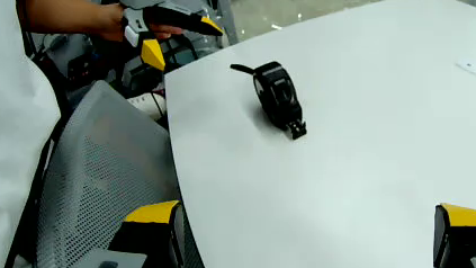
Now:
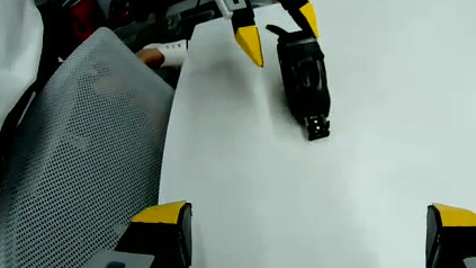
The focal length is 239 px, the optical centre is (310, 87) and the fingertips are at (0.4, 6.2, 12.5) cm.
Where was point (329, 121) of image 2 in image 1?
[304, 122]
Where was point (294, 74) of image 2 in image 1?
[273, 94]
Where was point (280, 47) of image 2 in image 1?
[257, 77]
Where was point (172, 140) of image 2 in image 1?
[181, 170]
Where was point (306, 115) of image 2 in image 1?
[286, 122]
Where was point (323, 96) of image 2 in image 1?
[296, 106]
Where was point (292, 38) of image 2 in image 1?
[263, 70]
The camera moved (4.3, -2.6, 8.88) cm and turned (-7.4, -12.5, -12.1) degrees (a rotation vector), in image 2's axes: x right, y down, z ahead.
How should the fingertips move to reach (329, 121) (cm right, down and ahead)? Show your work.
Same point in image 1: (304, 122)
Lens distortion: small
Corrected for the turn = (304, 122) rotated by (7.4, 12.5, 12.1) degrees = (352, 95)
Shift in y = 95 - 121 = -26 px
Pixels from centre = 95 - 87 = 8 px
Depth = (focal length · move down - pixels from centre · move ahead) / shift = (239 · (-2.6) - 8 · 8.88) / (-26) = (-621.4 - 71.04) / (-26) = -692.44 / (-26) = 26.6 cm
Right of the camera = (x - centre x) · depth / focal length = (329 - 310) · 26.6 / 239 = 2.1 cm
Down from the camera = (y - centre y) · depth / focal length = (121 - 87) · 26.6 / 239 = 3.8 cm
From the fingertips = (right, down, depth) - fingertips = (2.1, 3.8, 26.6) - (0.4, 6.2, 12.5) = (1.7, -2.4, 14.1) cm
Is that point where the fingertips would close? no
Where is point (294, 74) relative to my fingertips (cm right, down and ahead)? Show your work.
Same point in image 1: (273, 94)
Lens distortion: small
Corrected for the turn = (273, 94) rotated by (7.4, 12.5, 12.1) degrees = (328, 61)
Shift in x = 328 - 294 = 34 px
Pixels from centre = 328 - 310 = 18 px
Depth = (focal length · move right - pixels from centre · move ahead) / shift = (239 · 4.3 - 18 · 8.88) / 34 = (1027.7 - 159.84) / 34 = 867.86 / 34 = 25.5 cm
Right of the camera = (x - centre x) · depth / focal length = (294 - 310) · 25.5 / 239 = -1.7 cm
Down from the camera = (y - centre y) · depth / focal length = (74 - 87) · 25.5 / 239 = -1.4 cm
From the fingertips = (right, down, depth) - fingertips = (-1.7, -1.4, 25.5) - (0.4, 6.2, 12.5) = (-2.1, -7.6, 13.0) cm
Is that point where the fingertips would close? no
